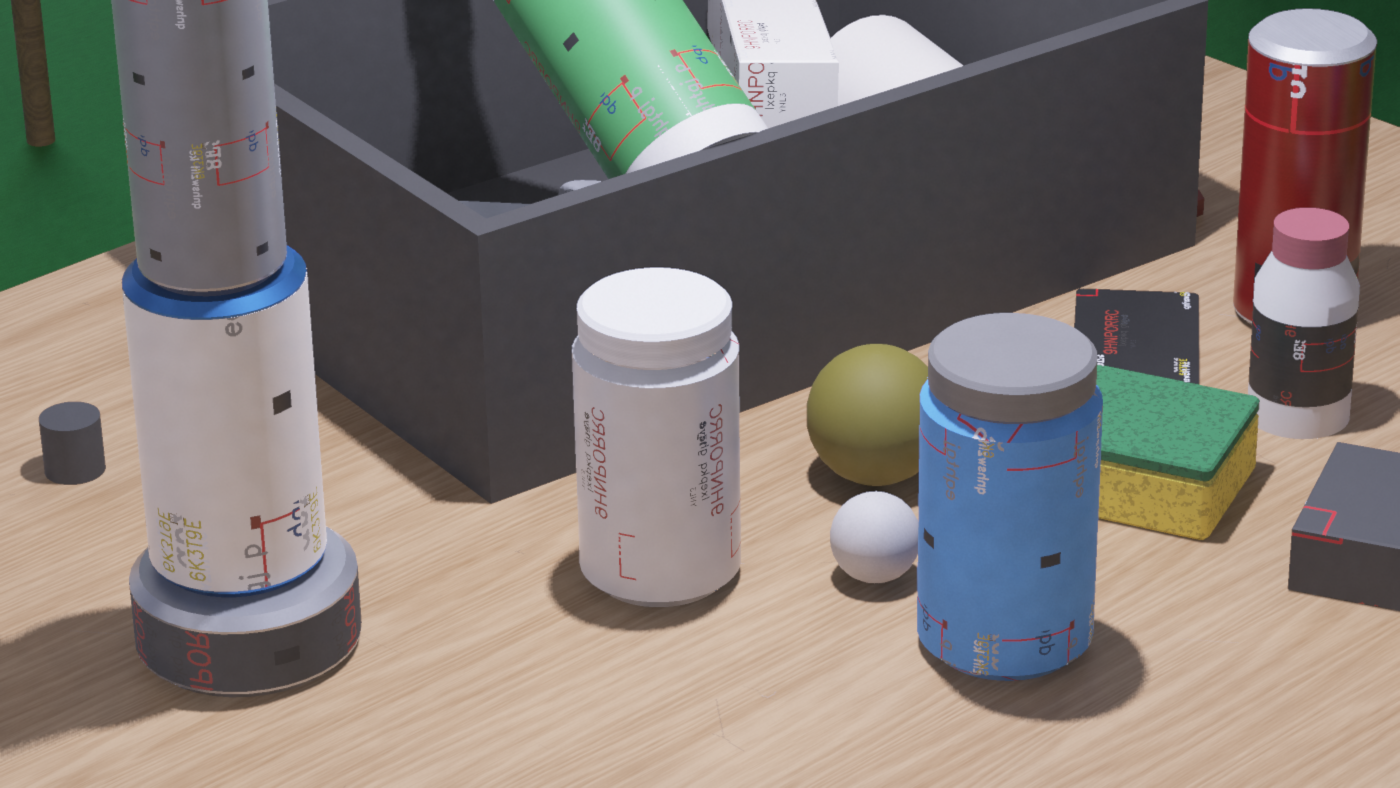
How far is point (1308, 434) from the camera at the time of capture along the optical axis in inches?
60.08

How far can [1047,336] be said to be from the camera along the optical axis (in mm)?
1344

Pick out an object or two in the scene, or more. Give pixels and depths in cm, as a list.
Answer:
- card (1142, 330): 161.1 cm

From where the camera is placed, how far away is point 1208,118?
1.80 meters

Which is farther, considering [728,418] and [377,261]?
[377,261]

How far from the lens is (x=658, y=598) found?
1412 millimetres

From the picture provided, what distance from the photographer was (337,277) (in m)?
1.54

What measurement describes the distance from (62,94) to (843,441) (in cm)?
239.0

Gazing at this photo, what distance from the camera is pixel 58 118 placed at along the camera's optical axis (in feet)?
12.08

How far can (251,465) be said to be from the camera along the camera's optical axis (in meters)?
1.34

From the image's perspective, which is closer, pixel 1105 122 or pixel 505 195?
pixel 1105 122

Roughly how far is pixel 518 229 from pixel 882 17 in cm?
32.9

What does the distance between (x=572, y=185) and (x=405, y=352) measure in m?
0.24

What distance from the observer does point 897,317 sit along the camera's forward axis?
1.59 m

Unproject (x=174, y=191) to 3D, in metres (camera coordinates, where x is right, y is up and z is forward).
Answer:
(-0.182, 0.070, 1.287)

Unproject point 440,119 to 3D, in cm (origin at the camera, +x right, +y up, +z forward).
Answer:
(-12.0, 12.7, 171.9)

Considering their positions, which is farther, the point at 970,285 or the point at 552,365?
the point at 970,285

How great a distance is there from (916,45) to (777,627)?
0.38 metres
